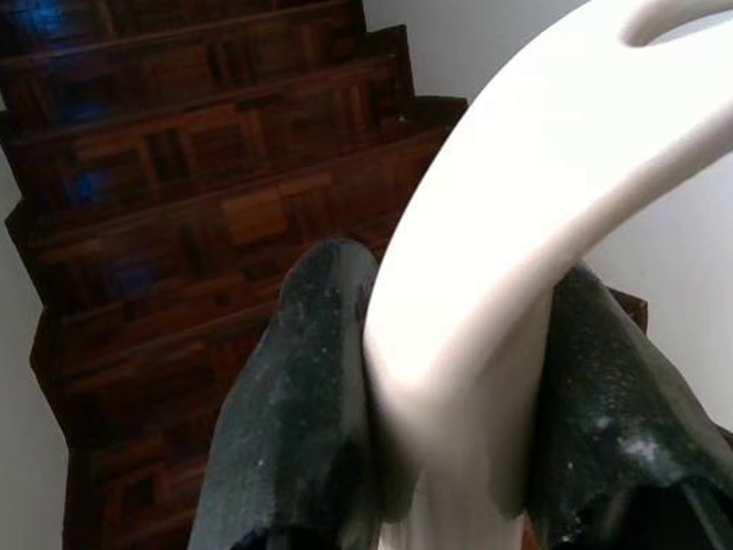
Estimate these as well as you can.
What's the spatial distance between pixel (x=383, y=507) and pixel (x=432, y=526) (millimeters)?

Roughly 7 millimeters in a straight line.

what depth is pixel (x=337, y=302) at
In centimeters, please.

Close to 6.9 centimeters.

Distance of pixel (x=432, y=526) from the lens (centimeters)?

I'd say 7.0 centimeters.

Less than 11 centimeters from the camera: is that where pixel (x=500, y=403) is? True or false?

true

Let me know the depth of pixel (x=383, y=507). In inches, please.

I'd say 2.7 inches.

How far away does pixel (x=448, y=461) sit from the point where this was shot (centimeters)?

It's 6.3 centimeters away.

